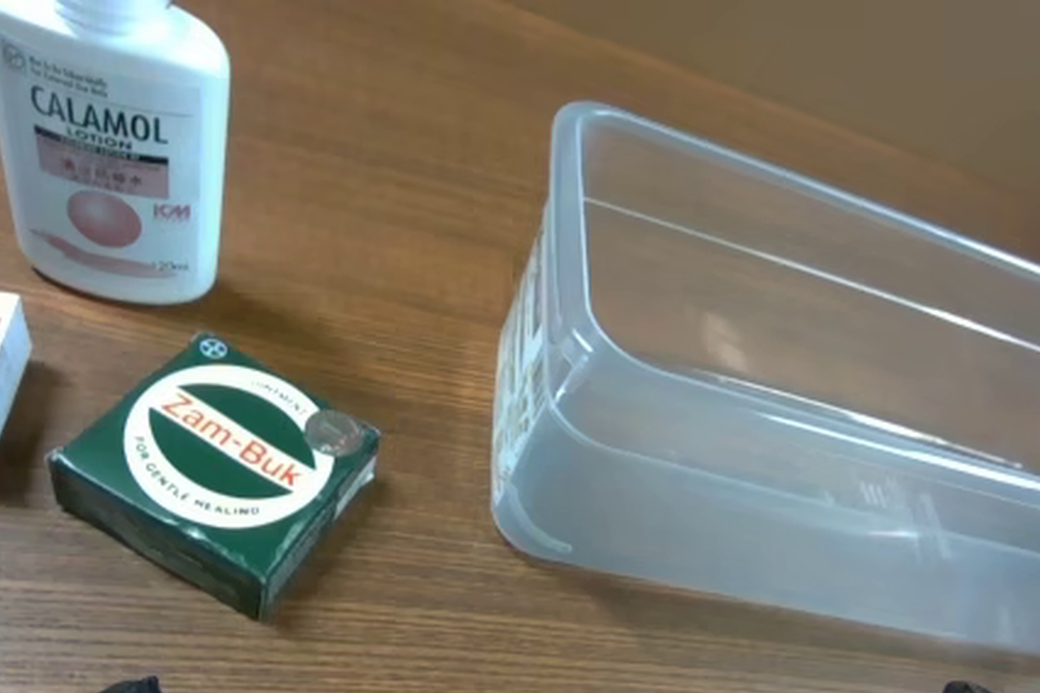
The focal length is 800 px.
to bring the container located at (960, 403) to the dark green Zam-Buk box located at (218, 472), closer to camera or farther from camera? Answer: closer
To place the container located at (960, 403) at the dark green Zam-Buk box located at (218, 472), which direction across the image would it travel, left or right? Answer: left
With respect to the image's vertical axis, is the bottle displaced down or up from the container located at (960, 403)? Answer: up
To get to the container located at (960, 403), which way along the depth axis does the bottle move, closer to the camera or farther from it? Answer: farther
In image coordinates, is the container located at (960, 403) located right or left of the bottle? Answer: right
